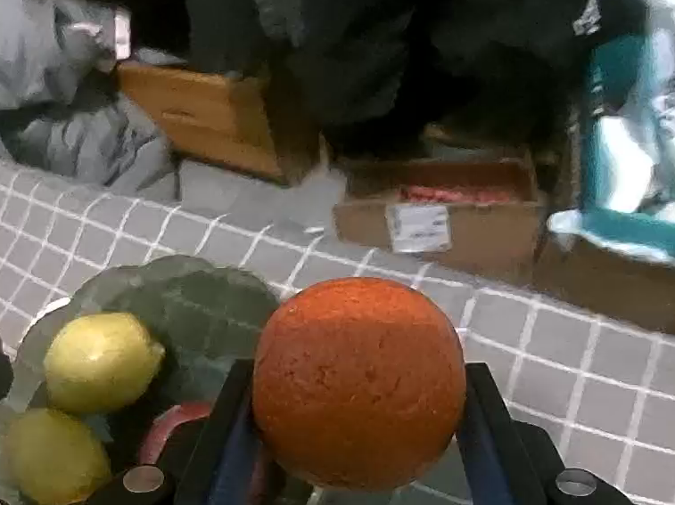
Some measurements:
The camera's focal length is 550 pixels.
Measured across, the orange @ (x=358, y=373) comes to 40 mm.
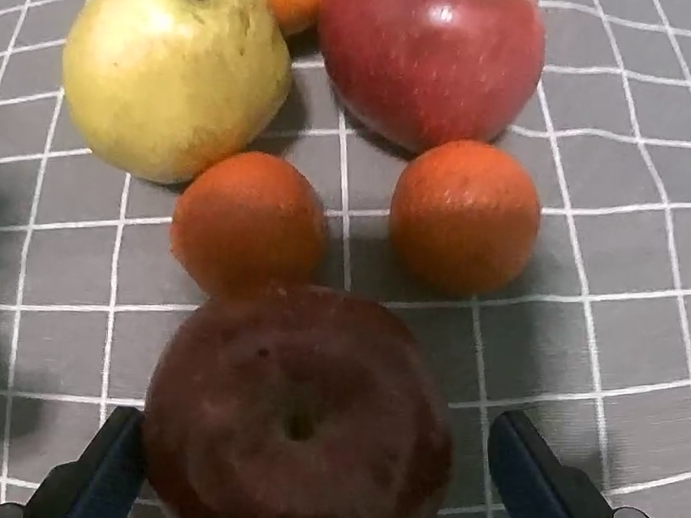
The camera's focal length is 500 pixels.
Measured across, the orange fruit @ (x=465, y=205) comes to 42 mm.
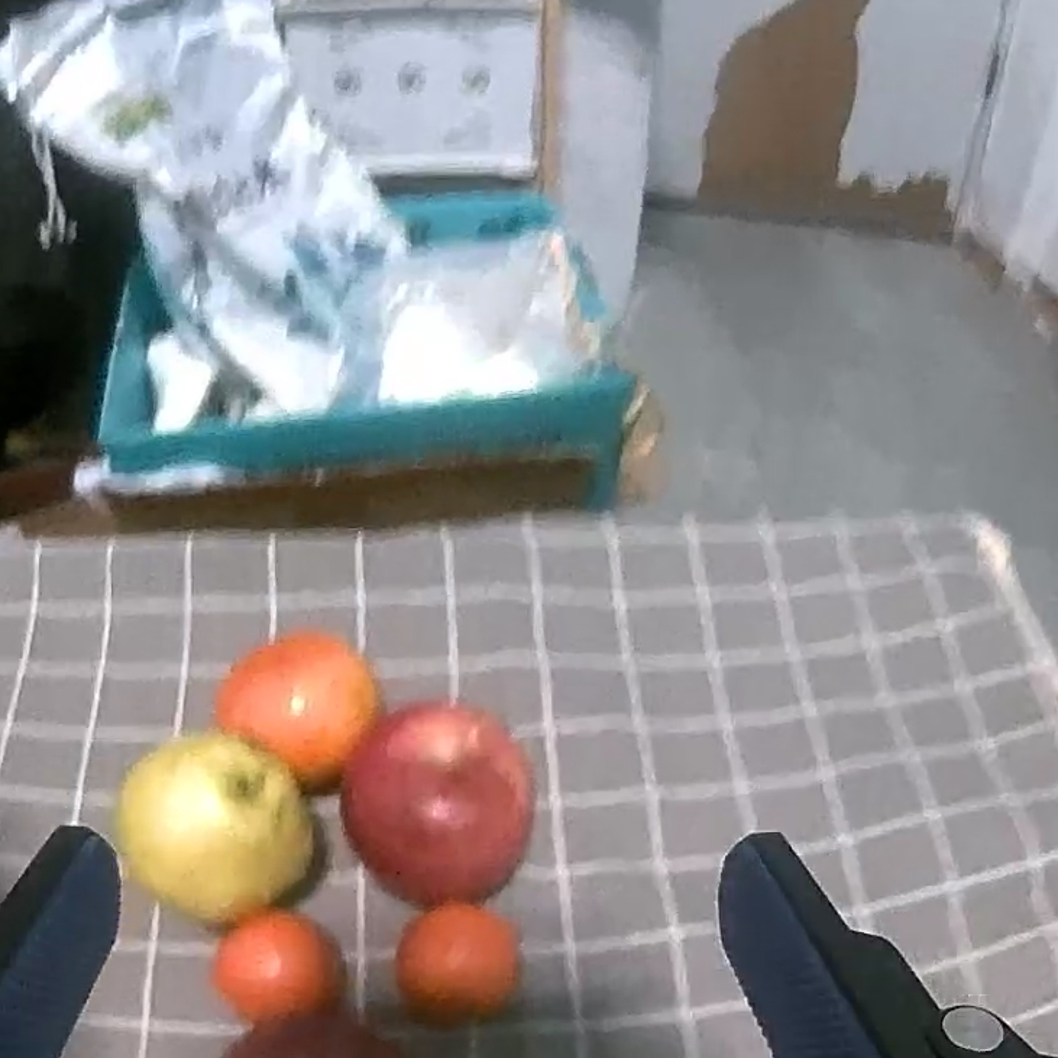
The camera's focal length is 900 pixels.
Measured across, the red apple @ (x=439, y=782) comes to 66 mm.
